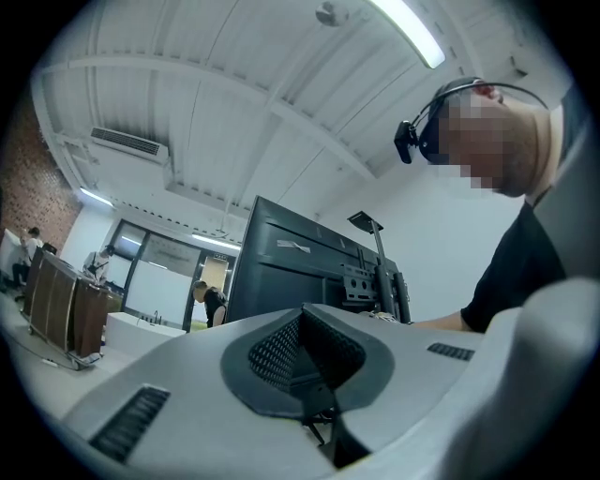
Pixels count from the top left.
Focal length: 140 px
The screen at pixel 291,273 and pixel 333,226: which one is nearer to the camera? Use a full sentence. Comparing the screen at pixel 291,273 with pixel 333,226, the nearer to the camera is the screen at pixel 291,273.
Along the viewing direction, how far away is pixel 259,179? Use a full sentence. Pixel 259,179 lies at roughly 1.83 metres from the camera.
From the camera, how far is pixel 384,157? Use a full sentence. Measured from the camera, pixel 384,157 is 1.44 metres away.
